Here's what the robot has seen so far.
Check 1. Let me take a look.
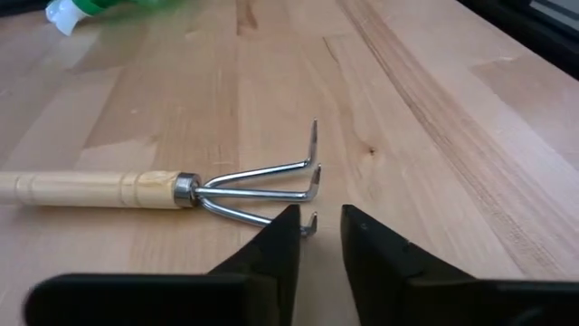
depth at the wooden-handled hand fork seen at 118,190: 128 millimetres
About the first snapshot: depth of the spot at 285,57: 216 millimetres
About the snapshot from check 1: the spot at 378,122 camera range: 157 millimetres
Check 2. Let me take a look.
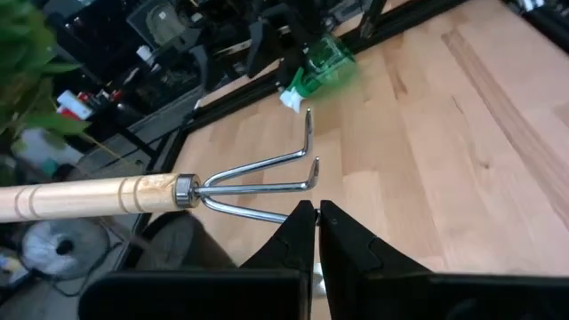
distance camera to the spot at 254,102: 696 millimetres
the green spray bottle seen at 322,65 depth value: 514 millimetres
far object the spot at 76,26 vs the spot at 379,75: the spot at 76,26
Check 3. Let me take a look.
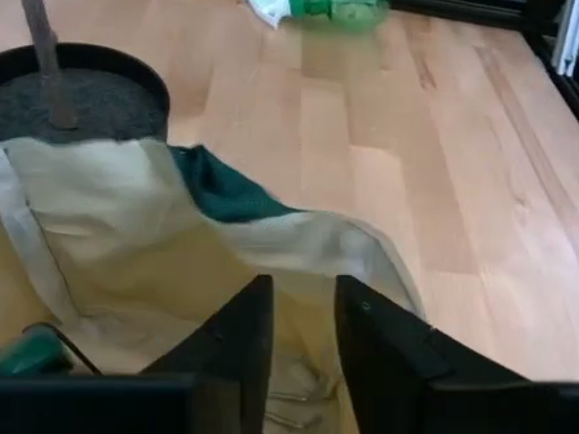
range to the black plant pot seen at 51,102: 223 millimetres
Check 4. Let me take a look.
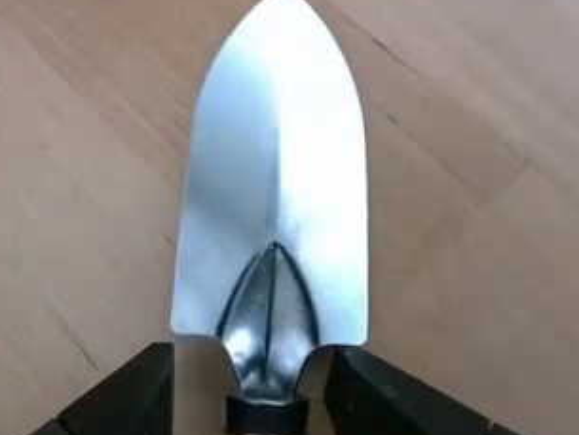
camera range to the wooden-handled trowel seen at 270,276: 105 millimetres
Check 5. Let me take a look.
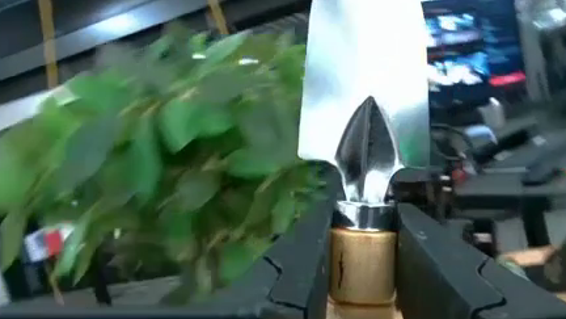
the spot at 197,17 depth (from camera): 3556 millimetres
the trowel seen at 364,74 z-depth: 107 millimetres
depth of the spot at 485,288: 63 millimetres
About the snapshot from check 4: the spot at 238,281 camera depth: 105 millimetres
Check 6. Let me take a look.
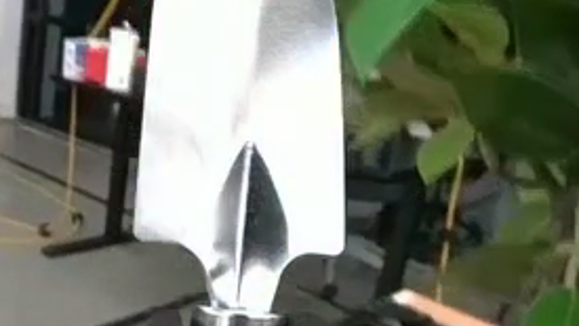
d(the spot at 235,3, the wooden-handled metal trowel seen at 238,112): 18 millimetres
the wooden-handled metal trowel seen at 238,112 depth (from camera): 109 millimetres
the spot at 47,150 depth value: 4469 millimetres
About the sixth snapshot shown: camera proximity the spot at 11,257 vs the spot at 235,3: the spot at 235,3
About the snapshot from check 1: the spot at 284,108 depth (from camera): 175 millimetres
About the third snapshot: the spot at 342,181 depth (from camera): 373 millimetres
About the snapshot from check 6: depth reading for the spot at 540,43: 162 millimetres
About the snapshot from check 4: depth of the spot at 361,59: 121 millimetres
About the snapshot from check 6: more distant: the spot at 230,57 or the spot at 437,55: the spot at 437,55
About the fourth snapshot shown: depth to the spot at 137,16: 126 millimetres
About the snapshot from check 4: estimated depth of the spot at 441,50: 119 millimetres
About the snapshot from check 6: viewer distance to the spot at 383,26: 156 millimetres
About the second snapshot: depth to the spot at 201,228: 357 millimetres
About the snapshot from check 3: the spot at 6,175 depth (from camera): 142 millimetres
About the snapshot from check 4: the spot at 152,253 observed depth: 118 millimetres
